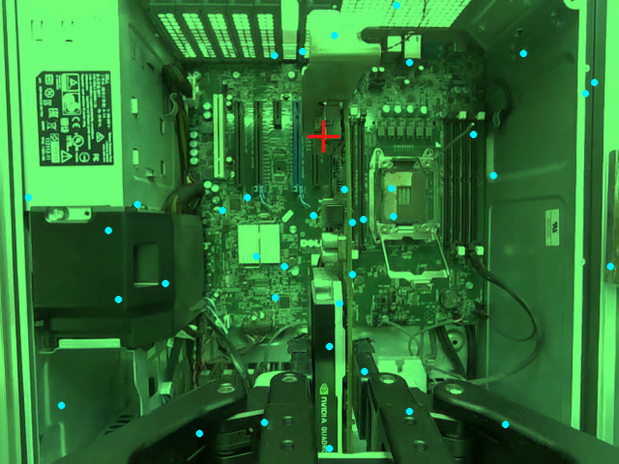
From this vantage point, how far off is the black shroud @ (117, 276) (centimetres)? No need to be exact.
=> Maybe 26 centimetres.
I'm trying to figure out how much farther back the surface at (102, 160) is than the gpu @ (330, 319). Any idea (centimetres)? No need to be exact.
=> Estimated 13 centimetres.
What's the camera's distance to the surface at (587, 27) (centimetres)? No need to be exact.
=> The surface at (587, 27) sits about 27 centimetres away.
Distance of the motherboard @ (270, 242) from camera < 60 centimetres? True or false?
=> true
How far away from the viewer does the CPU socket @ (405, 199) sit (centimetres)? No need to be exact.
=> 41 centimetres or so.
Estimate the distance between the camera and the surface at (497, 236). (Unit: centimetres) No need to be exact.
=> 40 centimetres from the camera.
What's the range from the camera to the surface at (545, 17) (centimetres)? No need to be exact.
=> Its depth is about 30 centimetres.
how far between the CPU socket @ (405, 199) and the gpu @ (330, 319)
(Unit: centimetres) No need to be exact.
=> 30 centimetres or so.
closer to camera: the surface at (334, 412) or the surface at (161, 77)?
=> It's the surface at (334, 412).
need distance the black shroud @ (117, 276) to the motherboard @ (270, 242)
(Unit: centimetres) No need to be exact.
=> Approximately 17 centimetres.
